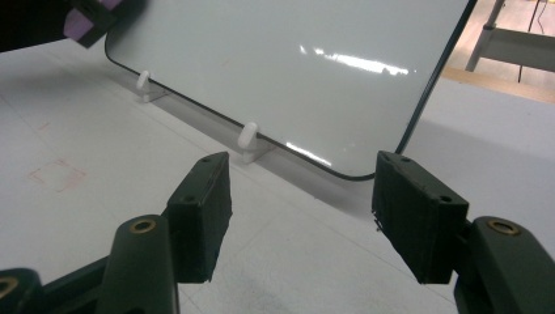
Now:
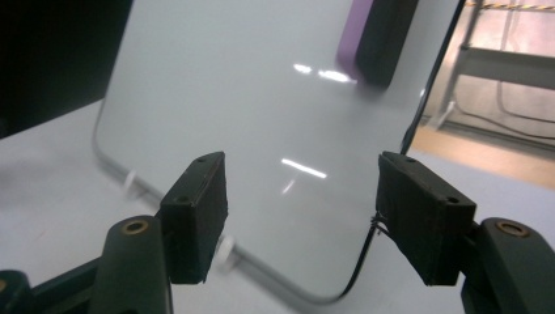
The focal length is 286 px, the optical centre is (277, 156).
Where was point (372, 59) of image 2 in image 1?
out of view
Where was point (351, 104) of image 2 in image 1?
out of view
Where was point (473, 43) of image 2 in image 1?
[498, 25]
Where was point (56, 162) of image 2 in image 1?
[64, 71]
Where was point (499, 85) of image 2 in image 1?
[520, 72]
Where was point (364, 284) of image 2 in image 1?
hidden
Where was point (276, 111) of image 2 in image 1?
out of view
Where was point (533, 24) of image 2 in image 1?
out of view
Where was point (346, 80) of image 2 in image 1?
out of view
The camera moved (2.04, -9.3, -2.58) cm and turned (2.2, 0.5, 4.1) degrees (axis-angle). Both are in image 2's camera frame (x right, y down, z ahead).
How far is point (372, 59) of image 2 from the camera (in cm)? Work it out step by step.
In image 1: out of view, so can't triangulate
Depth by eye ≈ 20.2 cm
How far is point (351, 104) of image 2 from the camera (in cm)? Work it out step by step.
In image 1: out of view, so can't triangulate
Depth by eye ≈ 22.5 cm
